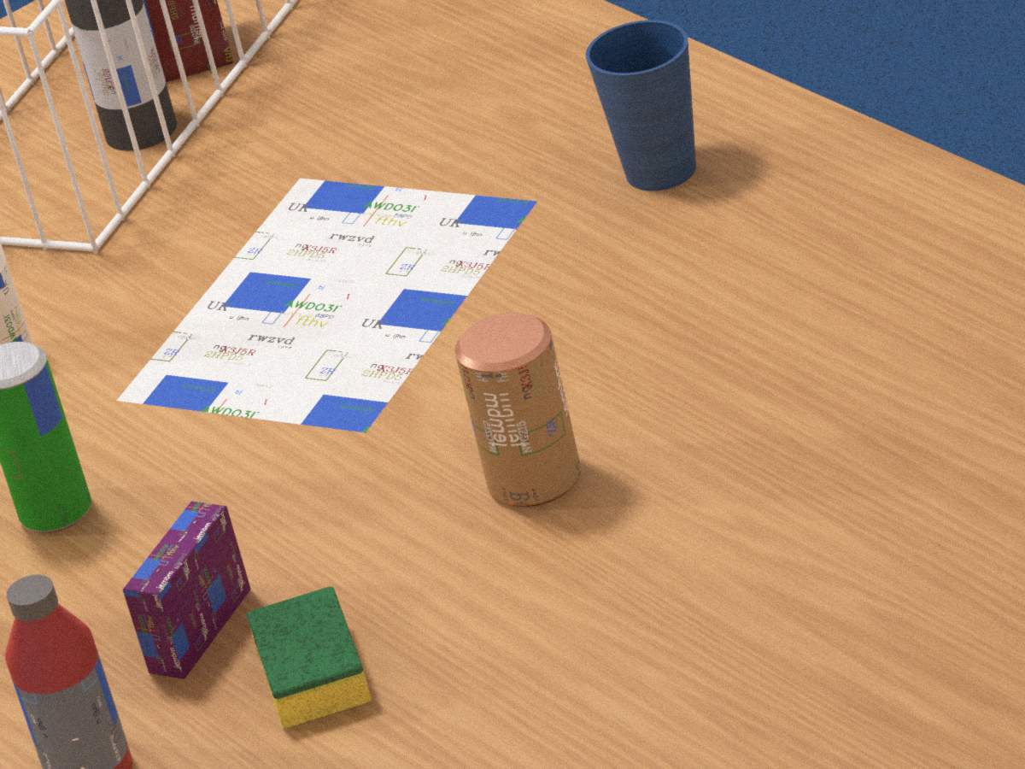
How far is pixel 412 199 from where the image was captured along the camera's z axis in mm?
2976

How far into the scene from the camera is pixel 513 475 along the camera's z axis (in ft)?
8.556

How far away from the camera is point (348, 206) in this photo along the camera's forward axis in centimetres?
298.5

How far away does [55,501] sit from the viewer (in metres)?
2.689

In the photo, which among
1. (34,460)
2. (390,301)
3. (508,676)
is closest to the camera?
(508,676)

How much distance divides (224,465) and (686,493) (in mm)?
348

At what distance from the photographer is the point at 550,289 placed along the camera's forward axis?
2839 mm

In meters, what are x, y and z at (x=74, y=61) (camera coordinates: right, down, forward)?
(-0.336, -0.248, 2.948)

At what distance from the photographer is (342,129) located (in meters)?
3.082

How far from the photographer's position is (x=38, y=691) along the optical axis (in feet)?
7.912

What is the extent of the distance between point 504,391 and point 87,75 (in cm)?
67.7

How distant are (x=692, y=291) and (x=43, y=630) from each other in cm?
62.5

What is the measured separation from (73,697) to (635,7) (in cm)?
261.5

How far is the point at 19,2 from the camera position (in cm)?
523.0

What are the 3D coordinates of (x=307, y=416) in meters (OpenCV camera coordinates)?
(-0.148, 0.023, 2.764)

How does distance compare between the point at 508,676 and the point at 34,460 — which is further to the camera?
the point at 34,460

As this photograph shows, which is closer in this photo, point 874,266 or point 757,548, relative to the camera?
point 757,548
